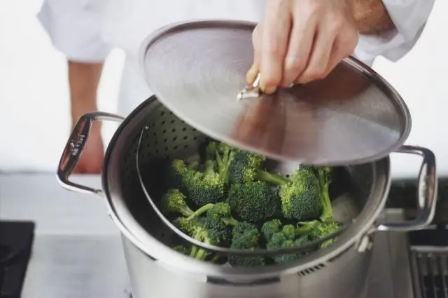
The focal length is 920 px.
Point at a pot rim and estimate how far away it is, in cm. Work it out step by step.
Location: (236, 272)
Endpoints: (108, 209), (372, 232)
Size in the image = sqrt((372 - 108)^2 + (232 - 209)^2) = 265 px
Physical size: about 23.3 cm
Distance = focal length * physical size / size in the image = 920 * 23.3 / 265 = 80.9 cm
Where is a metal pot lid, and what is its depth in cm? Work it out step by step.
Location: (276, 117)
Endpoints: (140, 56), (404, 138)
Size in the image = sqrt((404 - 140)^2 + (138 - 56)^2) = 276 px
Physical size: about 25.2 cm
Distance = focal length * physical size / size in the image = 920 * 25.2 / 276 = 84.0 cm
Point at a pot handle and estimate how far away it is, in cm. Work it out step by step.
Location: (422, 193)
Endpoints: (412, 230), (428, 149)
Size in the image = sqrt((428 - 412)^2 + (230 - 149)^2) = 83 px
Physical size: about 7.8 cm
Distance = focal length * physical size / size in the image = 920 * 7.8 / 83 = 86.5 cm
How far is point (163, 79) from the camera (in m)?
0.840
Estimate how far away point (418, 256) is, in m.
1.102
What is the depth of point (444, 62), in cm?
106.3
